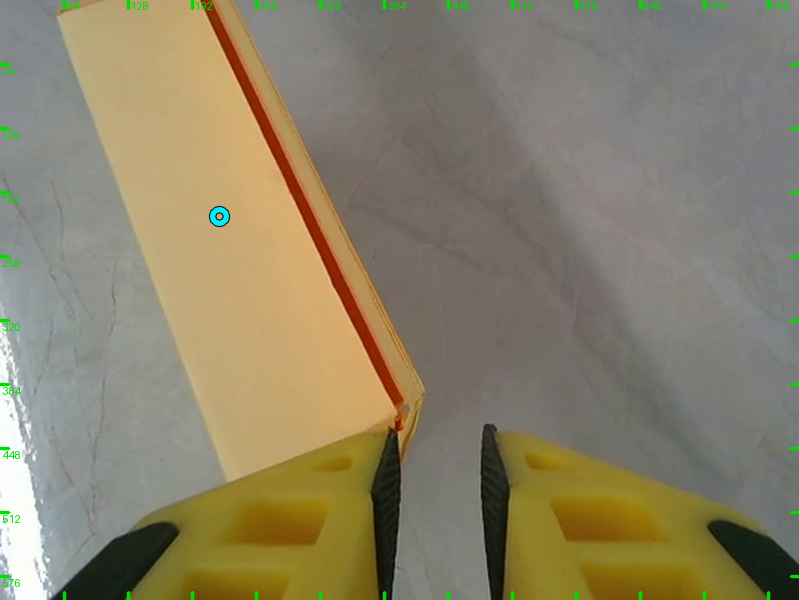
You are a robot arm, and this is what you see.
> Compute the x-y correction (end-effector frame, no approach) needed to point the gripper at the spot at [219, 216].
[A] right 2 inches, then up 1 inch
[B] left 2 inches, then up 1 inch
B
